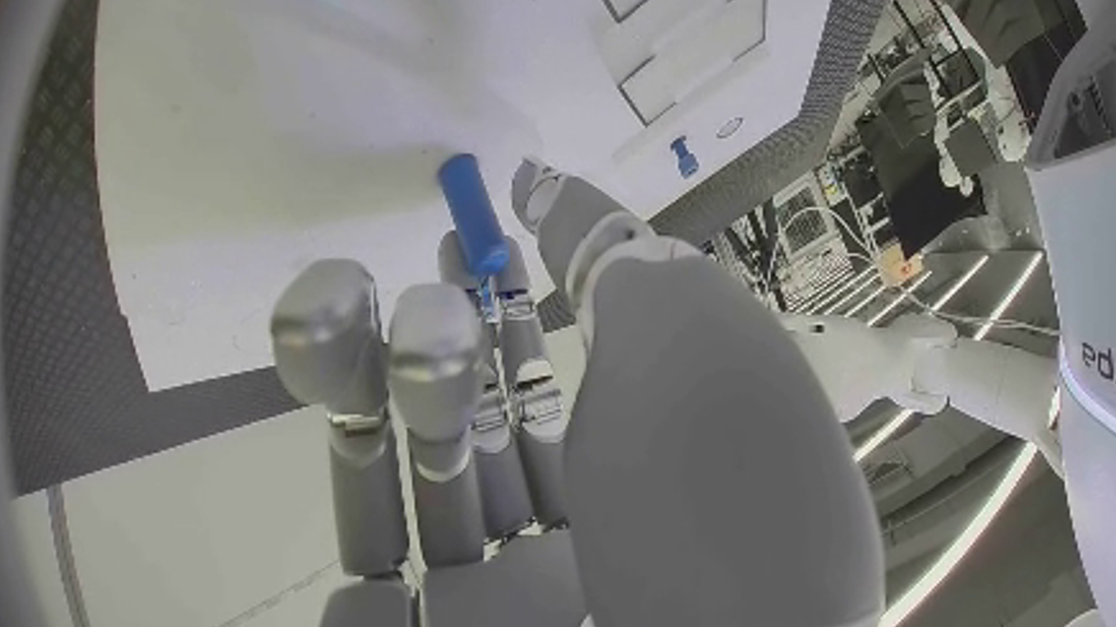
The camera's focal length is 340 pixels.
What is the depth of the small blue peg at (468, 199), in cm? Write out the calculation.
True size ≈ 4.5 cm
Endpoints: (454, 158), (494, 274)
Size in pixels = √((494 − 454)² + (274 − 158)²) = 123 px
Depth = focal length × true size / size in pixels = 340 × 4.5 / 123 = 12.4 cm
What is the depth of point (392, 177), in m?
0.122
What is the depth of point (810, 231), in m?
2.535
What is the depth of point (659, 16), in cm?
10.9
